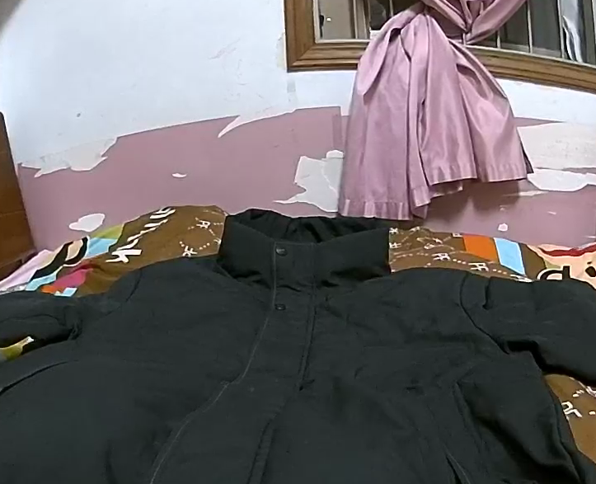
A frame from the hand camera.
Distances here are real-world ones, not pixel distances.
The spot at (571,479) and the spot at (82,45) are 5.2 ft apart.
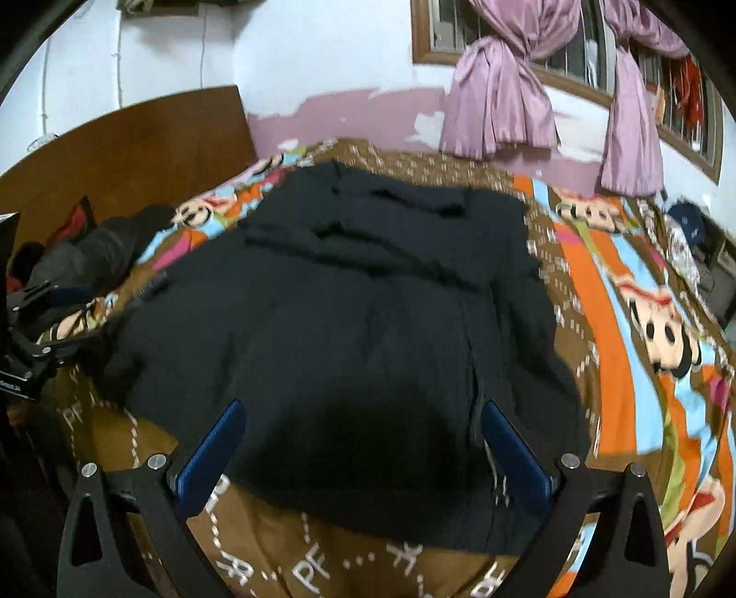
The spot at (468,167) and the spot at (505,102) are 1.1 ft apart.
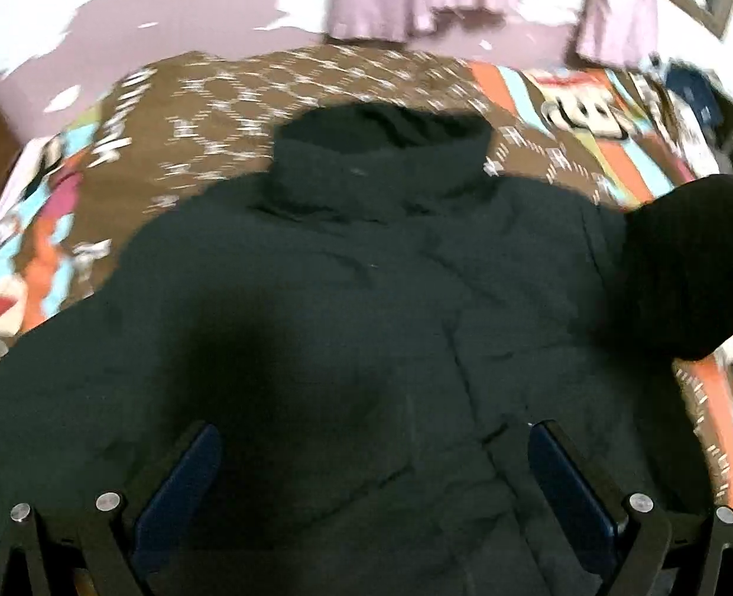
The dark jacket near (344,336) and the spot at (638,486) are 0.9 ft apart.
